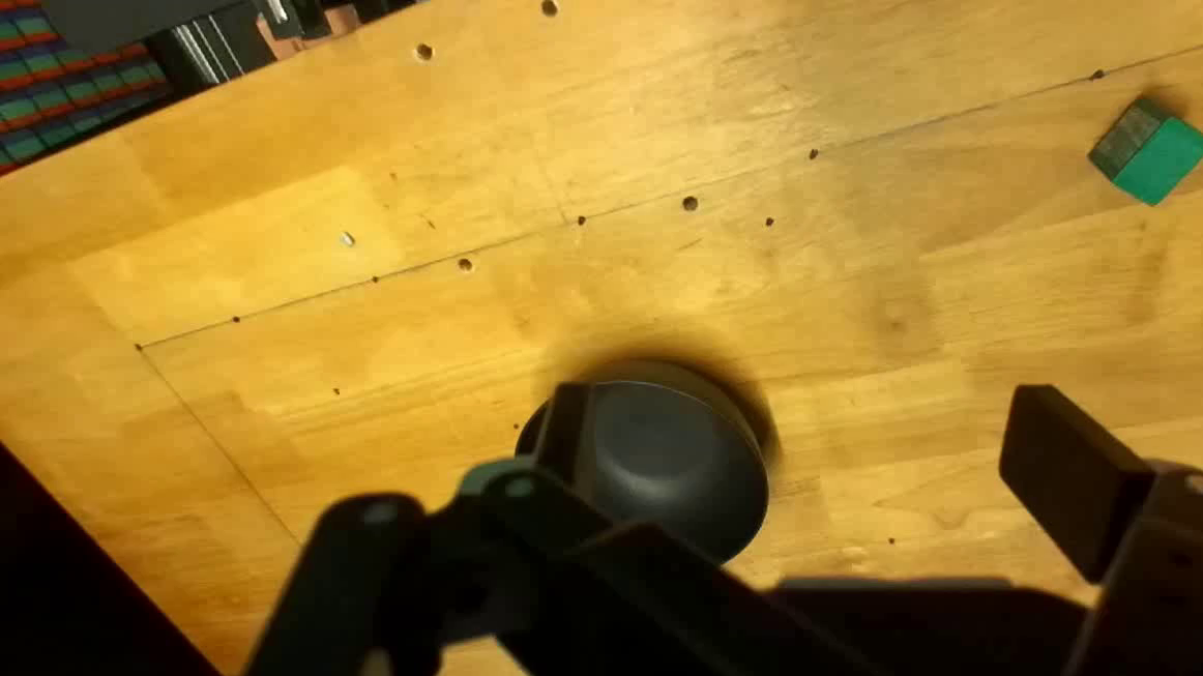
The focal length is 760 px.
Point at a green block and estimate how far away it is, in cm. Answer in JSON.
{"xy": [1152, 154], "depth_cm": 37.7}
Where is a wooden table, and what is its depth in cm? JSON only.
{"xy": [931, 320], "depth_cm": 48.5}
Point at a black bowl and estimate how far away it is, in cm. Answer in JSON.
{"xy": [672, 465], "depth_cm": 57.4}
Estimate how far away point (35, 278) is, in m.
0.604
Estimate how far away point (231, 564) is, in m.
0.748
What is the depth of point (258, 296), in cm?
57.2
